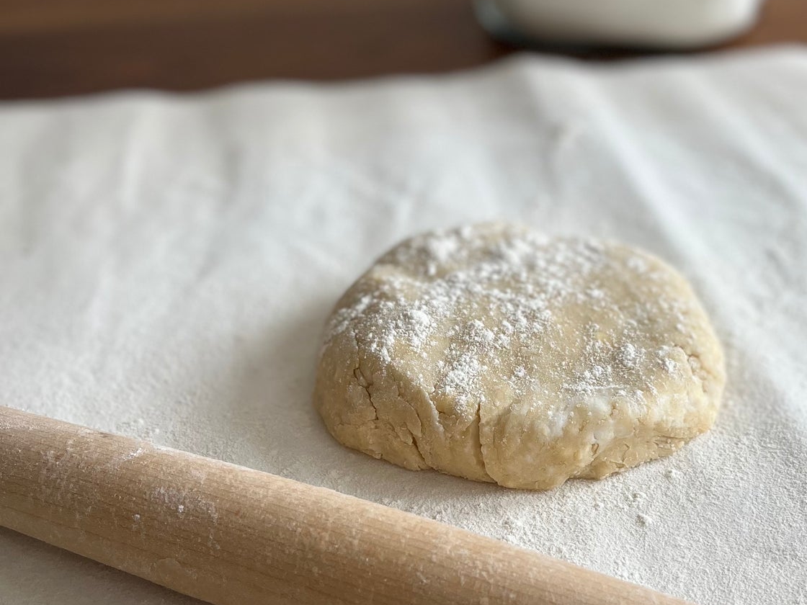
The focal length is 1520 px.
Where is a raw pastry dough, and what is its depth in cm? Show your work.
Pixel: (518, 357)
Opposite edges: (321, 357), (720, 359)
Size in the image = sqrt((720 - 321)^2 + (359 - 357)^2) = 399 px
True size: about 13.0 cm
Distance from the camera = focal length * true size / size in the image = 1520 * 13.0 / 399 = 49.5 cm
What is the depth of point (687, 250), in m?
0.59
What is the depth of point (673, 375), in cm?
49.2
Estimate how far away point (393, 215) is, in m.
0.61
